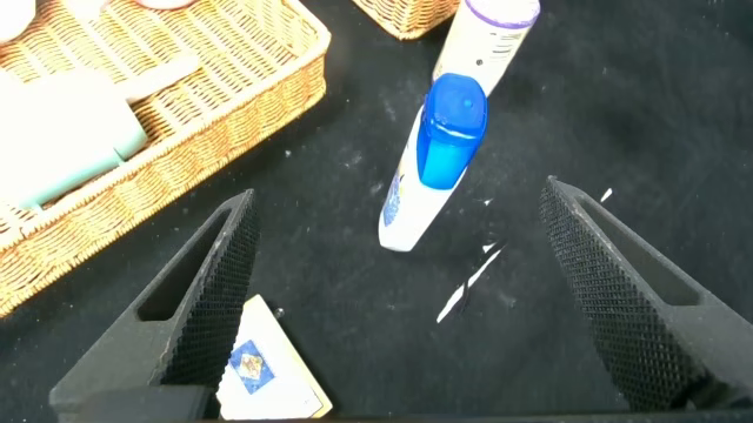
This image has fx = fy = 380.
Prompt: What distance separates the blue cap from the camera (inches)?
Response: 7.6 inches.

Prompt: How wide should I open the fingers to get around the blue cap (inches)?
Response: 1.2 inches.

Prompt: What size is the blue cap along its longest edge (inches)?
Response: 2.4 inches.

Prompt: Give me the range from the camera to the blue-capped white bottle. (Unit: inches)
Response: 7.4 inches.

